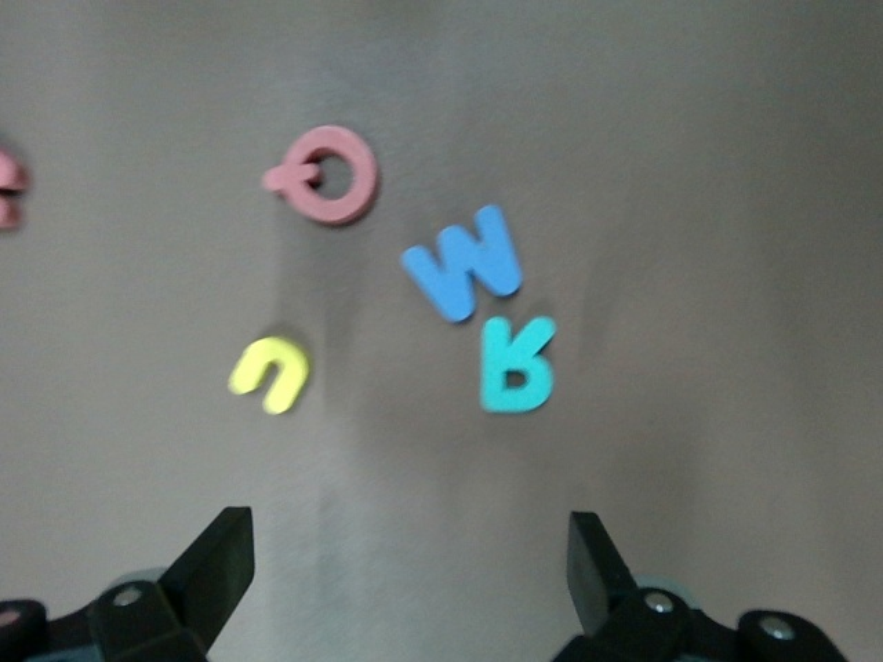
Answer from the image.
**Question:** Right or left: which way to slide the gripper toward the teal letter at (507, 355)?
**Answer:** right

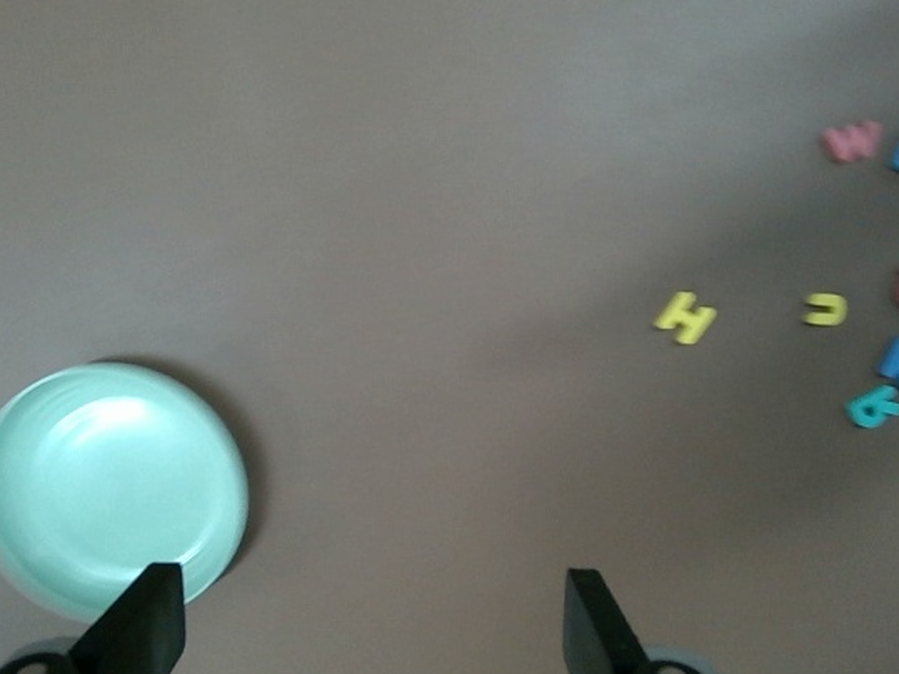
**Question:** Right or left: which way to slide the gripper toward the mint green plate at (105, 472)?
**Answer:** left

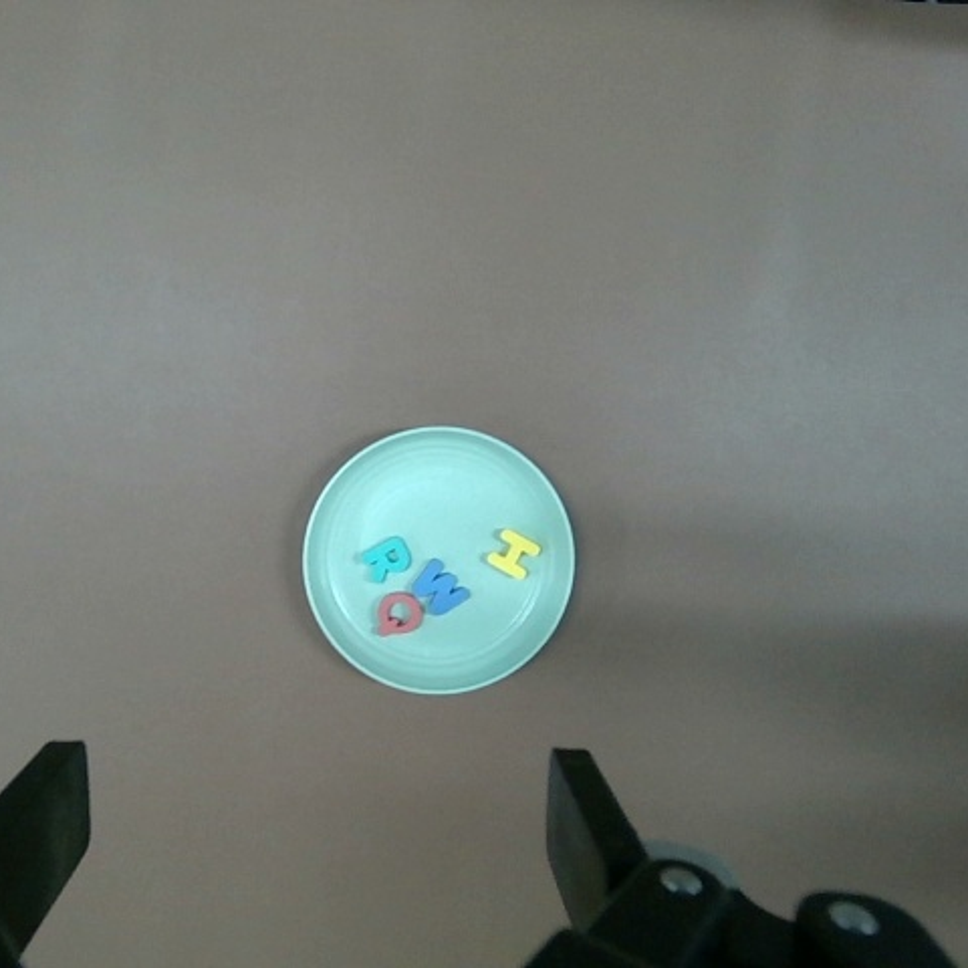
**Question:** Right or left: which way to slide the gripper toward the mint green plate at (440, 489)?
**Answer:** right

